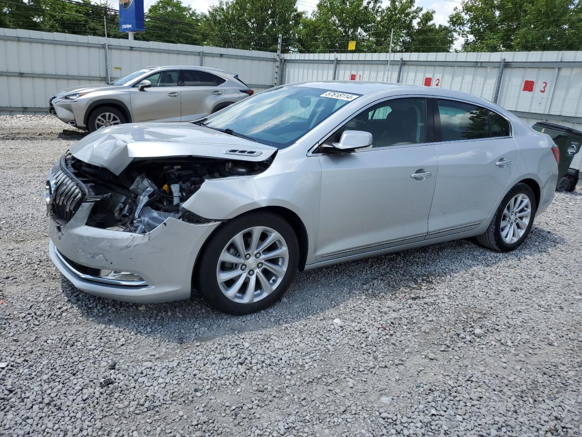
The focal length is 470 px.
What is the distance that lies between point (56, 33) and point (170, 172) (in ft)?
43.3

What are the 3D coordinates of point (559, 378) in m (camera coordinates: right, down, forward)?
(1.76, 1.05, 3.07)

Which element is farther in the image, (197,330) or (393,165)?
(393,165)

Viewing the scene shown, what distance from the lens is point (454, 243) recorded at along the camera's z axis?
5430 millimetres

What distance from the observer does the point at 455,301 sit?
405cm

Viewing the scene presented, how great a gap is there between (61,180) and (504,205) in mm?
4272

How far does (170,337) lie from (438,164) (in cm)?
272

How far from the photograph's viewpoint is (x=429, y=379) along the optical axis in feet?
9.76

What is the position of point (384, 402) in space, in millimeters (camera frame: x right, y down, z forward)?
(549, 1074, 2736)

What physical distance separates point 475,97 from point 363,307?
2.63 metres

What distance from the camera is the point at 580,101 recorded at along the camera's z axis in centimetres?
952

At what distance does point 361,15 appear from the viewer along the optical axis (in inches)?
1655

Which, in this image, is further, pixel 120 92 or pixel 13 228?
pixel 120 92

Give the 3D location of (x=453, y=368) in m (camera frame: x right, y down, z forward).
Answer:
(1.08, 0.99, 3.11)

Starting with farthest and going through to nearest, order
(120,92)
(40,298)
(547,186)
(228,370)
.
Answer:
1. (120,92)
2. (547,186)
3. (40,298)
4. (228,370)

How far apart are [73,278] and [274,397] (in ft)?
5.35

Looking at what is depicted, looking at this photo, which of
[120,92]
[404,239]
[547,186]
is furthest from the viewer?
[120,92]

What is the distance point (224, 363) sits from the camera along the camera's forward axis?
297cm

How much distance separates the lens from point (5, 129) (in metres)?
11.4

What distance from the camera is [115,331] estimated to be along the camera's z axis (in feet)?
10.5

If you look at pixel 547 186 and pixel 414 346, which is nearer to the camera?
pixel 414 346

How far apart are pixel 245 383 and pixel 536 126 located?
8.08 metres

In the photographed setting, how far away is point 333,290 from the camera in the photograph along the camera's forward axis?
4039mm
